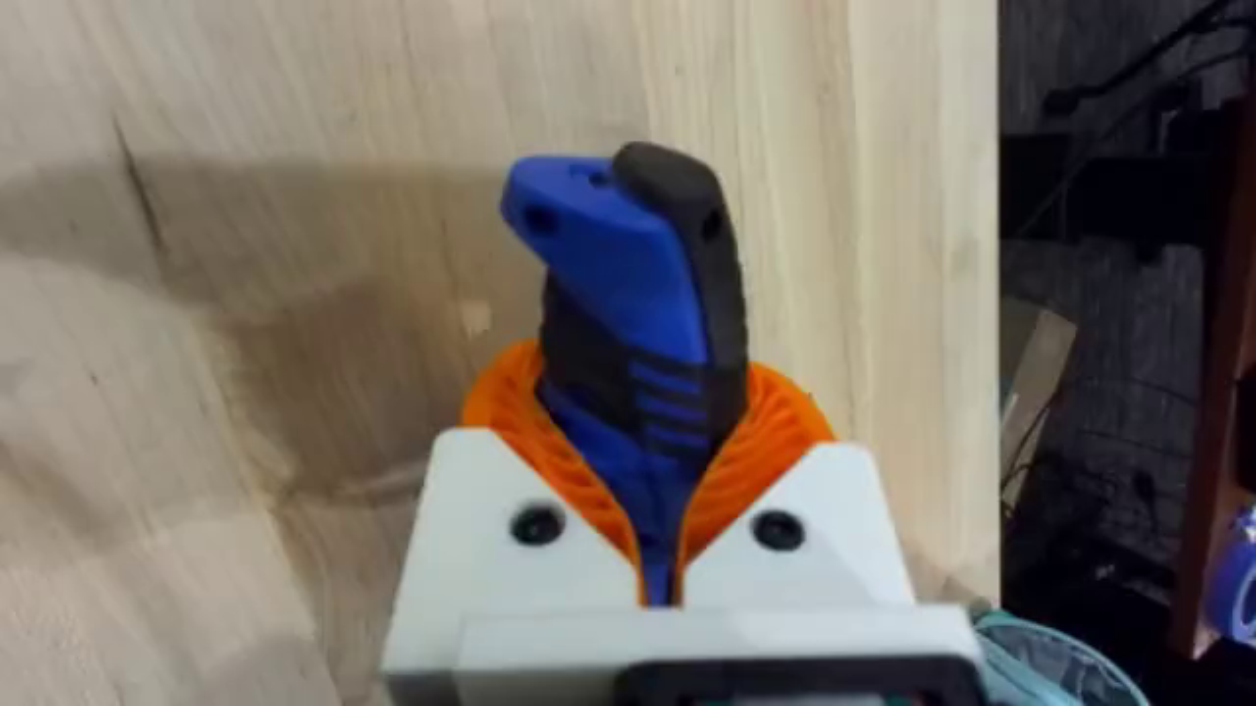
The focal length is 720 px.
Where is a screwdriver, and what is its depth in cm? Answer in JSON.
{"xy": [632, 295], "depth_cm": 15.1}
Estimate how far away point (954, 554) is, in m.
0.368
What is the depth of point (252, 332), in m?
0.182
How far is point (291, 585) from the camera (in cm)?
20.0
